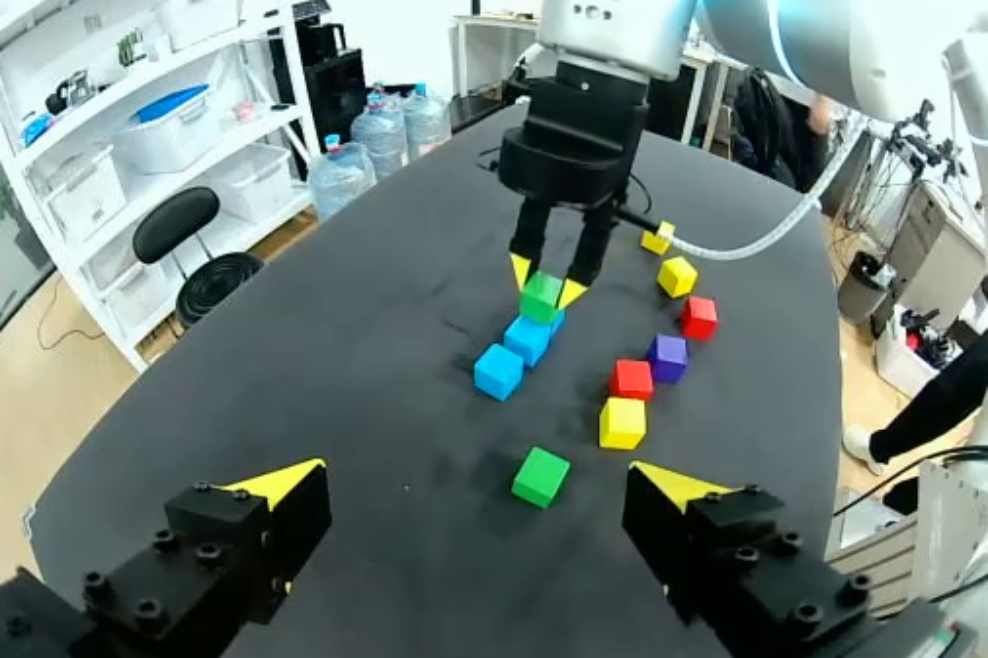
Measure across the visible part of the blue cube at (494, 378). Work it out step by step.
Real span ~ 3.9 cm
Endpoints: (486, 393), (509, 352)
Apparent span = sqrt((509 - 486)**2 + (393 - 352)**2) = 47 px
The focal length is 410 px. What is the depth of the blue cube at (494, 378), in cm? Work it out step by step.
Distance from the camera = focal length * real span / apparent span = 410 * 3.9 / 47 = 34.0 cm
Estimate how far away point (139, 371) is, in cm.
120.7
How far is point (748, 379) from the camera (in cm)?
34.5
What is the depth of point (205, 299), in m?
1.023
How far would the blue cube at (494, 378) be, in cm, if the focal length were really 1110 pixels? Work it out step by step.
Distance from the camera = focal length * real span / apparent span = 1110 * 3.9 / 47 = 92.1 cm
